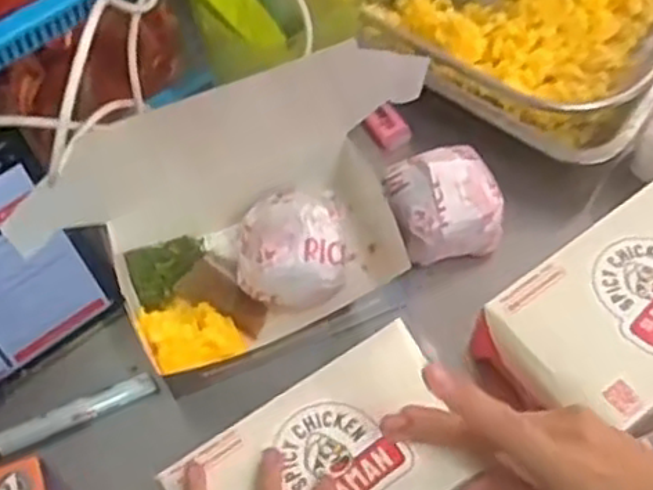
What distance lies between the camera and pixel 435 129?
0.654 meters

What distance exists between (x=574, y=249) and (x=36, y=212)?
33.8cm

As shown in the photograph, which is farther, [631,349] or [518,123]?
[518,123]

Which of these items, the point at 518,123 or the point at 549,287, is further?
the point at 518,123

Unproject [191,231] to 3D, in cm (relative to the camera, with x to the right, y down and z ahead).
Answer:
(-9.8, -0.9, 61.6)

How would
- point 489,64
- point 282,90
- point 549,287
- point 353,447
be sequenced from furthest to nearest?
point 489,64 → point 282,90 → point 549,287 → point 353,447

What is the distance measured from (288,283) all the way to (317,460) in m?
0.131

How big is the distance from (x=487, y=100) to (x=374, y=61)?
108 millimetres

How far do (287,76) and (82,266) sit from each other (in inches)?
7.36

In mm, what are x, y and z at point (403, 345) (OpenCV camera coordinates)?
(47, 62, 523)

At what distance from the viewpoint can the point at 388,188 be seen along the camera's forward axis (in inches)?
23.17

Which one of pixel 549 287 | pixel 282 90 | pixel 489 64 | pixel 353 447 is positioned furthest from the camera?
pixel 489 64

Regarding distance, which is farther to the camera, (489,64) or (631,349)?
(489,64)

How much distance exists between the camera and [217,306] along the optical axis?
0.591 metres

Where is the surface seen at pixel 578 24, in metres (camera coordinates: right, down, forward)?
(0.202, -0.177, 0.683)

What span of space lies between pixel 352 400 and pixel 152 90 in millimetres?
327

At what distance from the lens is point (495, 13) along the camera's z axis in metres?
0.708

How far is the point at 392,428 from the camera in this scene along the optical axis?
45.0 cm

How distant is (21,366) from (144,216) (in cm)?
13.0

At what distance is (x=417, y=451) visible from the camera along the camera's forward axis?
470 mm

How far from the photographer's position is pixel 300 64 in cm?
57.1

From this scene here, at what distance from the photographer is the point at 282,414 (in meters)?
0.504

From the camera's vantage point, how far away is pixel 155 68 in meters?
0.687
